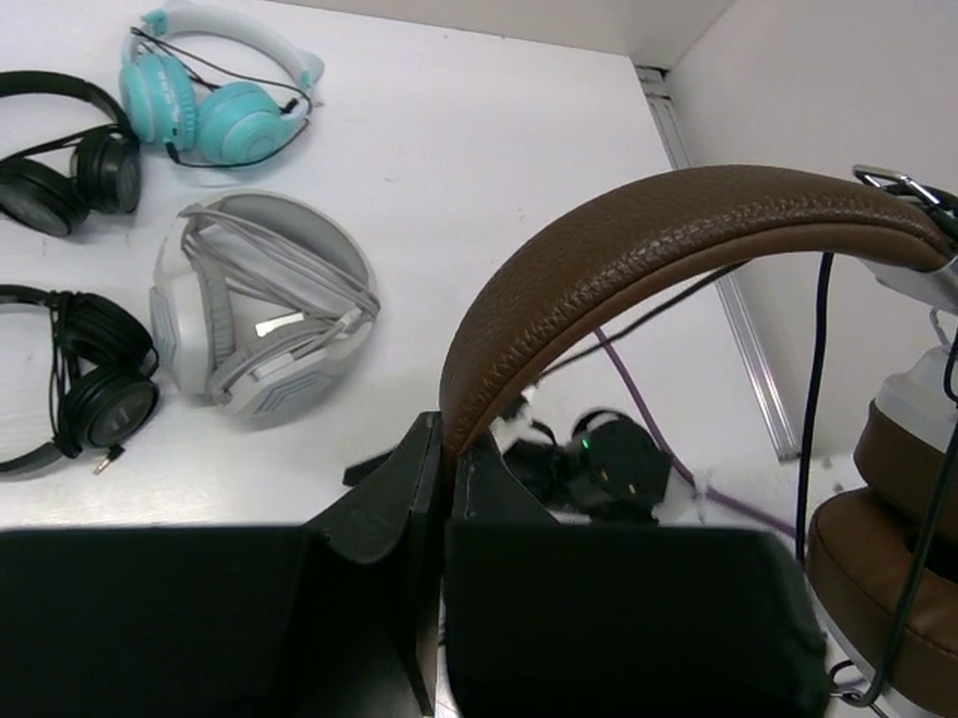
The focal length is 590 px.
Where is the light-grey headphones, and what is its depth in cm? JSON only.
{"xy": [261, 246], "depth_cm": 52.4}
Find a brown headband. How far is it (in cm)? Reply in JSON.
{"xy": [660, 231], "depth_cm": 9.8}
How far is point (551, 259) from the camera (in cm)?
10.8
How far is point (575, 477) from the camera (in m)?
0.420
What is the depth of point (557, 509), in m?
0.478
